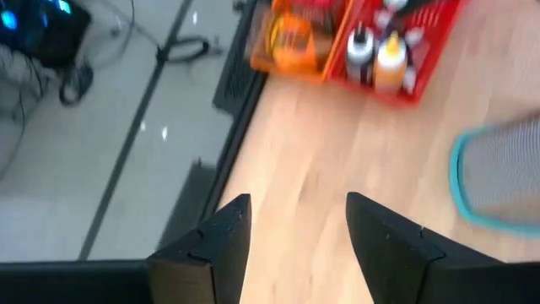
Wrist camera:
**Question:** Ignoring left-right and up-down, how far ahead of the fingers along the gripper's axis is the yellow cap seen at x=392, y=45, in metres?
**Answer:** Around 0.201 m to go.

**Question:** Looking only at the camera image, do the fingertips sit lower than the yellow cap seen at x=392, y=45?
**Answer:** Yes.

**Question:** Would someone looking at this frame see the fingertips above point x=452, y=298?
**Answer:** Yes.

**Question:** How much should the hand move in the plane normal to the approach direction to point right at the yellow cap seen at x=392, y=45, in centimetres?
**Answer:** Move 11.2 cm right and 6.6 cm up.

